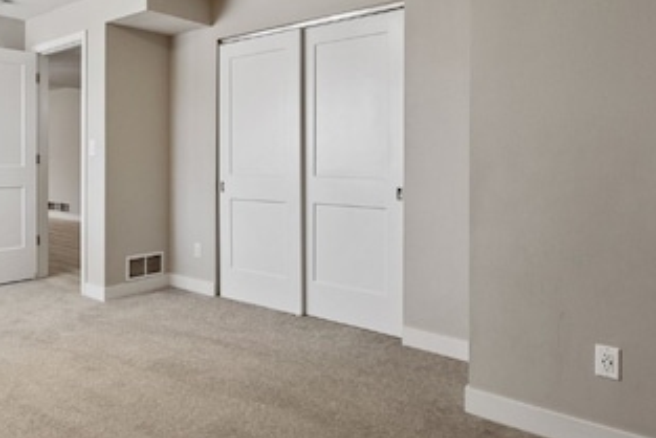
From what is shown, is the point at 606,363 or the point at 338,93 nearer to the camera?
the point at 606,363

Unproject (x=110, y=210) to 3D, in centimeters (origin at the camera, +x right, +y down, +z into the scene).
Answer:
(-178, -6, 429)

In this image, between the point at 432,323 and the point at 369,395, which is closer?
the point at 369,395

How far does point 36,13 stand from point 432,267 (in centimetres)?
404

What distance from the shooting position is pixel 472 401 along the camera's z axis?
2.80 m

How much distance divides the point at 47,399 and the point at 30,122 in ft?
10.3

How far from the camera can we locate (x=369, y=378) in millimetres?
3126

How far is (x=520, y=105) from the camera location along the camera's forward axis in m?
2.60

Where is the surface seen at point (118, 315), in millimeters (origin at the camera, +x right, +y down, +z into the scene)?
(-1536, 704, 3916)

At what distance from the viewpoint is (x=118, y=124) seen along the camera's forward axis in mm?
4300

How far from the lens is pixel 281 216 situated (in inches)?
168

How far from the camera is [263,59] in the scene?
420cm

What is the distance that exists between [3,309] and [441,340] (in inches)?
120

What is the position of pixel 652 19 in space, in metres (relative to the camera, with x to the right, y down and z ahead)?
(1.17, -0.76, 2.32)

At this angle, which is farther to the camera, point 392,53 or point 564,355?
point 392,53

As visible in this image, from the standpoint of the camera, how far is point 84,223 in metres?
4.38

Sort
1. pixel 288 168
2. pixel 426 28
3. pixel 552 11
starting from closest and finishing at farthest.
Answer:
pixel 552 11, pixel 426 28, pixel 288 168

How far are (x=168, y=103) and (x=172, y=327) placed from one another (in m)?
2.07

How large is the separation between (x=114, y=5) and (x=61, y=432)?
3.19 m

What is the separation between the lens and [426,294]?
12.0ft

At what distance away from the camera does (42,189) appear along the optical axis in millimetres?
4933

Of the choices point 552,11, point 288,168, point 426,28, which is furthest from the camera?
point 288,168

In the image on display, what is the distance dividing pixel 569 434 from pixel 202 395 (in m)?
1.54
